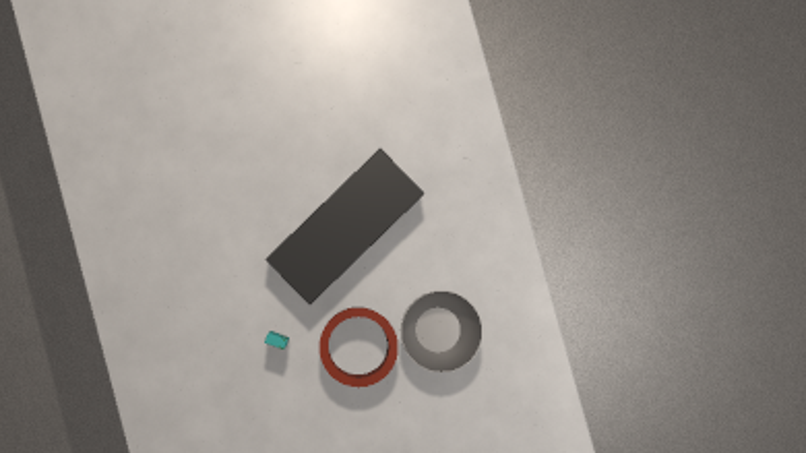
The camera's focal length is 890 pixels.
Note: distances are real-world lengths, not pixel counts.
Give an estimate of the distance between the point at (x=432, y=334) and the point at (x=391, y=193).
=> Approximately 19.2 cm
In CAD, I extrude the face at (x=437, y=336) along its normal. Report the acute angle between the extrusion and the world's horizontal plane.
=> Approximately 90 deg
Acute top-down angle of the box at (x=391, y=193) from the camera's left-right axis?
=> Approximately 44 deg
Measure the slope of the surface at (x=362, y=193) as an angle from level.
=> Approximately 0 deg
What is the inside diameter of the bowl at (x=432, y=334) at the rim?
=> Approximately 10.0 cm
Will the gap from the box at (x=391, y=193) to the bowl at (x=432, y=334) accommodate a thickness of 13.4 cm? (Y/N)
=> N
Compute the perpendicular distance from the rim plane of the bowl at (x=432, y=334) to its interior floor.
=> Approximately 4.4 cm
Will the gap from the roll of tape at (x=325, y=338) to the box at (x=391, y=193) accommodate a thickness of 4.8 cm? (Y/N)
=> N
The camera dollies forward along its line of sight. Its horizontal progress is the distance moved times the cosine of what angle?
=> Approximately 84 deg
